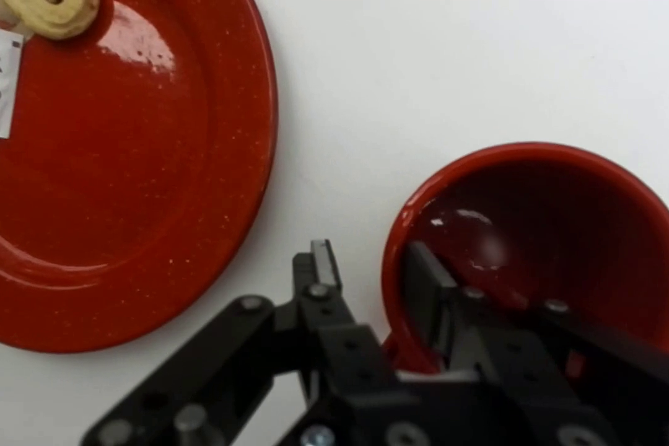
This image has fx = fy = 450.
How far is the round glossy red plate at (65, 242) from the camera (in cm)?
25.9
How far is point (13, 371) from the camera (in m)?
0.288
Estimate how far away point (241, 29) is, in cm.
23.3
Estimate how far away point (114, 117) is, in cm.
26.1
